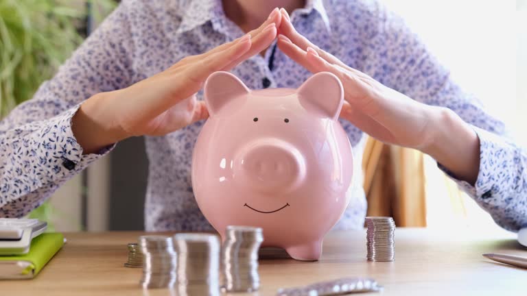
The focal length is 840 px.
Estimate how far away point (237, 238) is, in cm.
59.3
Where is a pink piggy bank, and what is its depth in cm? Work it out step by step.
Location: (274, 161)
Endpoints: (226, 72), (309, 260)
Apparent span = √((309 − 226)² + (260 − 72)²) = 206 px
Actual span ≈ 17.0 cm
Depth = focal length × actual span / apparent span = 840 × 17.0 / 206 = 69.3 cm
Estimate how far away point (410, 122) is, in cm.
79.8
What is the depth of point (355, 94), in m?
0.767
